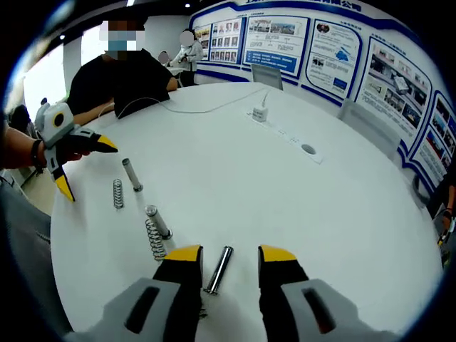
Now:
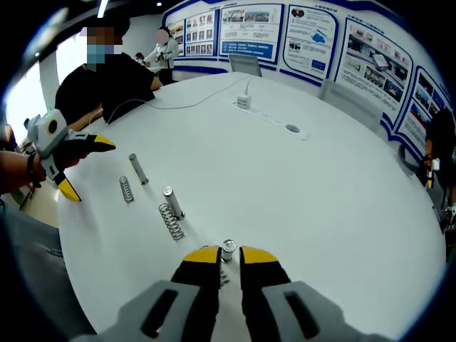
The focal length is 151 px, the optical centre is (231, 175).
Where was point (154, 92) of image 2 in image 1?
[170, 94]
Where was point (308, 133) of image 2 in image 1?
[323, 156]
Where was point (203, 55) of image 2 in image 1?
[227, 62]
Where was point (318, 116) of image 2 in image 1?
[336, 138]
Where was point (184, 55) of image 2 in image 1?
[208, 60]
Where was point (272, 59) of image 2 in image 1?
[295, 73]
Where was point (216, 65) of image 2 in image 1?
[239, 74]
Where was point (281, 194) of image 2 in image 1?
[284, 225]
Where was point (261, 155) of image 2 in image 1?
[269, 177]
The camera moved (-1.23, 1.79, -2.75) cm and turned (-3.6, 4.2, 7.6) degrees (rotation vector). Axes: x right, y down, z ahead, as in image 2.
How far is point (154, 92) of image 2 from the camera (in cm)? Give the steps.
Same point in image 1: (170, 94)
Lens distortion: too large to triangulate
Depth ≈ 56.4 cm
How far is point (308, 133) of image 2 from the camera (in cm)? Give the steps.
Same point in image 1: (323, 156)
Lens distortion: too large to triangulate
Depth ≈ 36.9 cm
